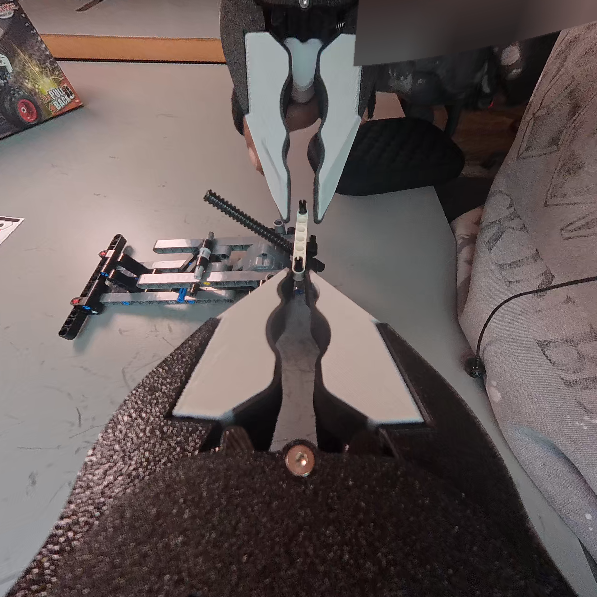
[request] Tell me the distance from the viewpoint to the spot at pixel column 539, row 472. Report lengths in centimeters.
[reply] 14.9 centimetres or so.
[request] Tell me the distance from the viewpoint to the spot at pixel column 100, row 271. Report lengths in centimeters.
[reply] 20.6 centimetres or so.
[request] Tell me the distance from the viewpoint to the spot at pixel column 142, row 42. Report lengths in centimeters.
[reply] 45.1 centimetres or so.
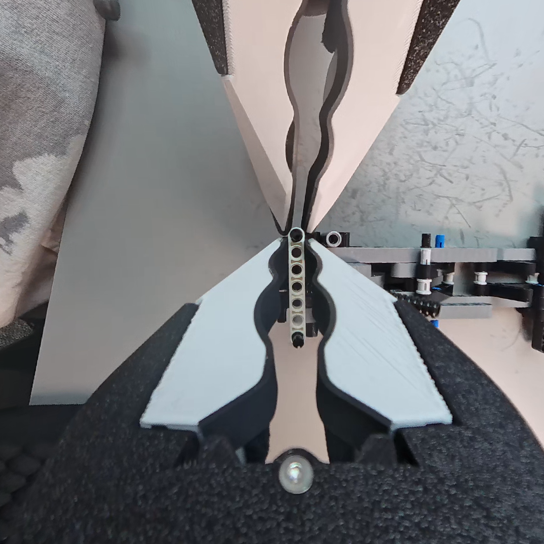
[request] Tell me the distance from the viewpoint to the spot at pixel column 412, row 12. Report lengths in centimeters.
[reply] 9.6 centimetres or so.
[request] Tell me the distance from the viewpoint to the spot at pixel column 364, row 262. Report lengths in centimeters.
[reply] 16.3 centimetres or so.
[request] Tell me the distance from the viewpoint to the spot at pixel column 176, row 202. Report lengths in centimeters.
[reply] 21.2 centimetres or so.
